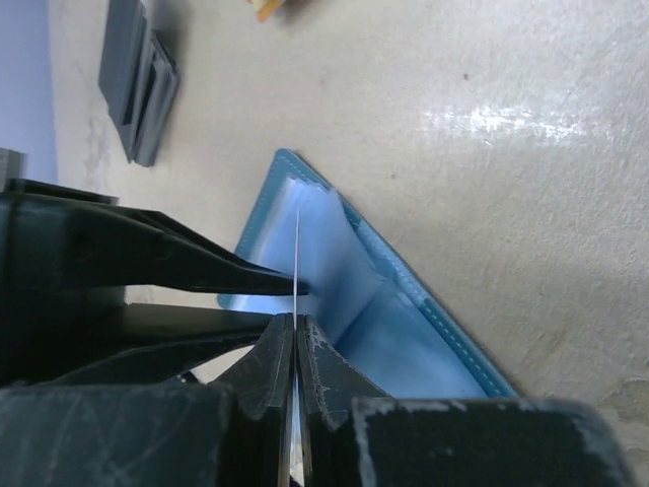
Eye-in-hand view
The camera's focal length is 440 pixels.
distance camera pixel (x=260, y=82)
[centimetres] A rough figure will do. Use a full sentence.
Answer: Pixel (x=260, y=82) is at a depth of 22 cm.
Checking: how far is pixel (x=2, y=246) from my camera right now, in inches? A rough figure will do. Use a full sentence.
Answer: The depth of pixel (x=2, y=246) is 4 in.
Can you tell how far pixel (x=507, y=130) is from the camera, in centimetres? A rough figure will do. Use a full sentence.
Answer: Pixel (x=507, y=130) has a depth from the camera of 13 cm.
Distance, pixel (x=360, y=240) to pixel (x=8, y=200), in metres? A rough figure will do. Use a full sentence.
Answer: Between pixel (x=360, y=240) and pixel (x=8, y=200), the distance is 0.12 m.
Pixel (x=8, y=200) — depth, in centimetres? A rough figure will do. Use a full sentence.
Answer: In this image, the depth of pixel (x=8, y=200) is roughly 10 cm.
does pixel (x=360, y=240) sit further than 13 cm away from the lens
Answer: yes
